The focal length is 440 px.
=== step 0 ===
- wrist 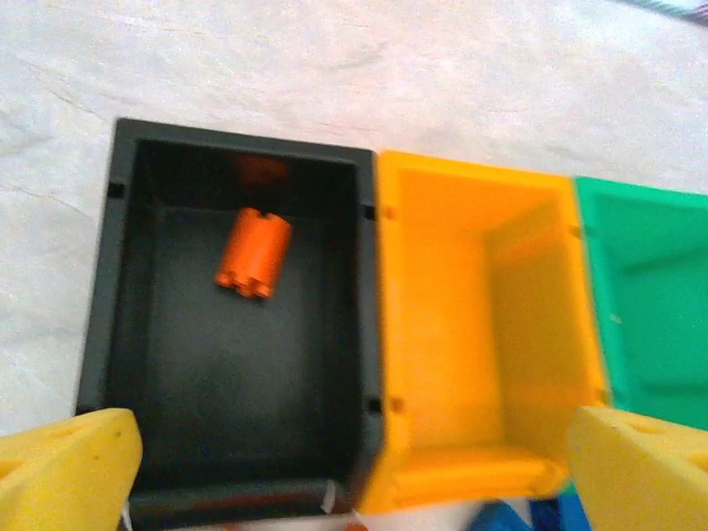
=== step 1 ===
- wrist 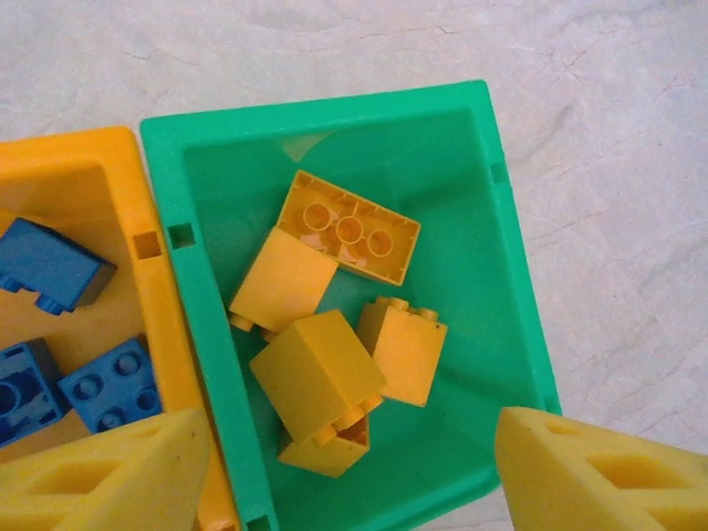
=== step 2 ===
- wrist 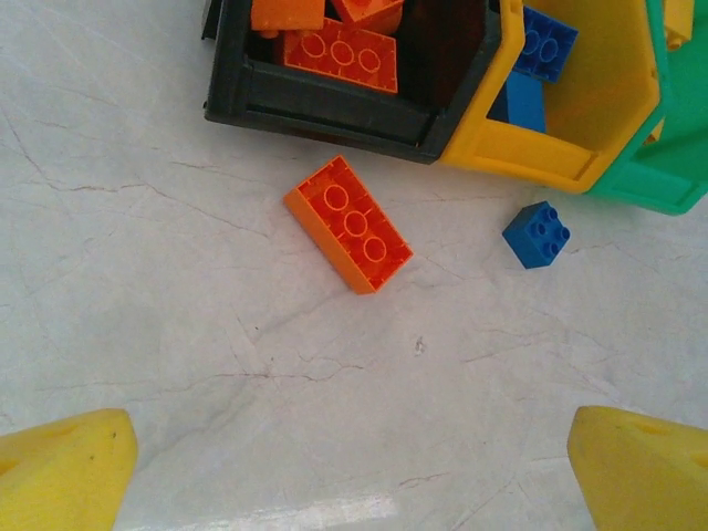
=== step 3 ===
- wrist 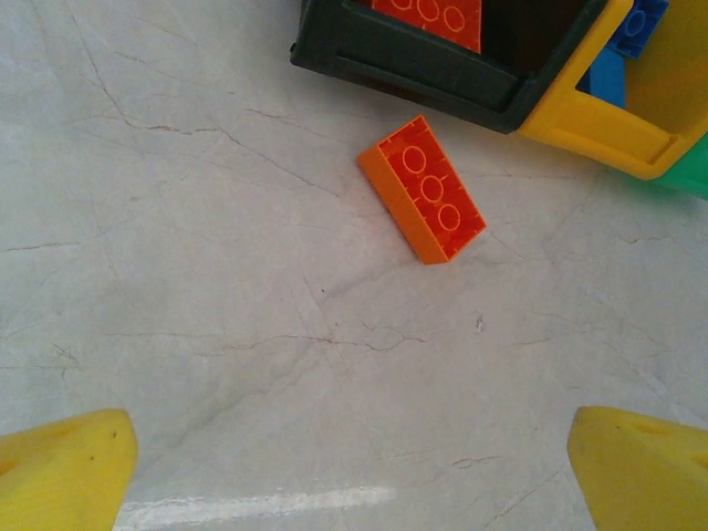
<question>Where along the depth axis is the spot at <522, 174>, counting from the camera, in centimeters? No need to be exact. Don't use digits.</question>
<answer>Twenty-six centimetres</answer>
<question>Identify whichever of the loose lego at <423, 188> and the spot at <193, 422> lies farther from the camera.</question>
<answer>The loose lego at <423, 188></answer>
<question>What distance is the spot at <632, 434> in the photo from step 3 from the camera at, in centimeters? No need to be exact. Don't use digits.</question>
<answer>Seven centimetres</answer>
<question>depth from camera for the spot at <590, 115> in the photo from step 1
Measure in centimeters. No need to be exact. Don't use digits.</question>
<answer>Twenty-seven centimetres</answer>
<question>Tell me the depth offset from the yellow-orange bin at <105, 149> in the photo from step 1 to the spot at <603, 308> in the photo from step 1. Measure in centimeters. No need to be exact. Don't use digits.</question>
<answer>Fifteen centimetres</answer>
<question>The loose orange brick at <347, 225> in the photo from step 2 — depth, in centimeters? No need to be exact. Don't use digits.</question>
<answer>Twenty-two centimetres</answer>
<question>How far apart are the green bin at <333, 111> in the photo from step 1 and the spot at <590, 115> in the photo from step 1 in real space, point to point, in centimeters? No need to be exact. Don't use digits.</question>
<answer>Twenty-one centimetres</answer>
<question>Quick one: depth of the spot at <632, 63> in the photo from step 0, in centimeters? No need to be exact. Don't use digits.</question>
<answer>Forty-two centimetres</answer>
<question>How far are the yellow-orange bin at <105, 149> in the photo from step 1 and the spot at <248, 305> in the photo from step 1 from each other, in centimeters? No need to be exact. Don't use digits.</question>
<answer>Eight centimetres</answer>
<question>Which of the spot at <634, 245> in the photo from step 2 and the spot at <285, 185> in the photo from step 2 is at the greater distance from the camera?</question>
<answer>The spot at <634, 245> in the photo from step 2</answer>
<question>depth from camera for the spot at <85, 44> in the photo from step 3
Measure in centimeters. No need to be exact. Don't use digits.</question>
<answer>Sixteen centimetres</answer>
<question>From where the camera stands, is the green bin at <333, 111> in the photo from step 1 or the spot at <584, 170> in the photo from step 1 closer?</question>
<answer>The green bin at <333, 111> in the photo from step 1</answer>
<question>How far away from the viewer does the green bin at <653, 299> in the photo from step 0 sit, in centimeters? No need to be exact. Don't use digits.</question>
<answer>Thirty-one centimetres</answer>
